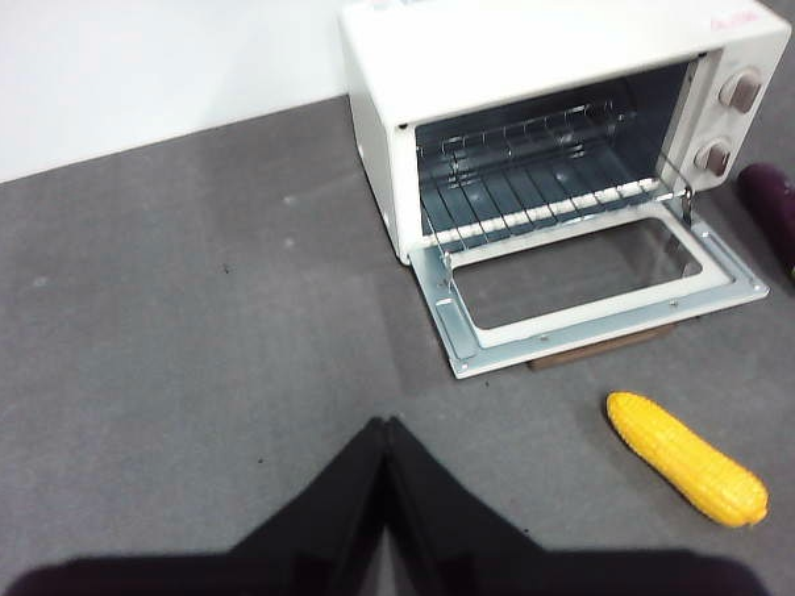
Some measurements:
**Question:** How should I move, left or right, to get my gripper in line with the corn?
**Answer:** right

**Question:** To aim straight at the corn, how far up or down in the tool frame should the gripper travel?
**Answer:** 20 cm down

